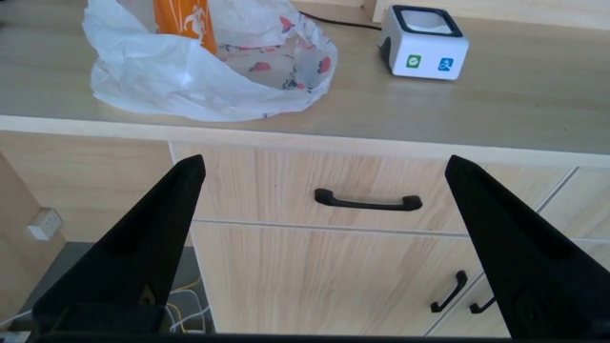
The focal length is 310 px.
straight-line distance the drawers at (285, 276) to the surface at (423, 129) - 0.314 m
farther object (the surface at (233, 154) | the drawers at (285, 276)) - The drawers at (285, 276)
range offset the surface at (257, 316) behind the surface at (565, 154) - 0.274 m
the surface at (87, 297) observed depth - 0.066 m
d(the surface at (99, 74), the surface at (87, 297)) - 0.355 m
camera depth of the surface at (99, 74) - 0.339 m
the surface at (423, 129) range from camera - 0.347 m
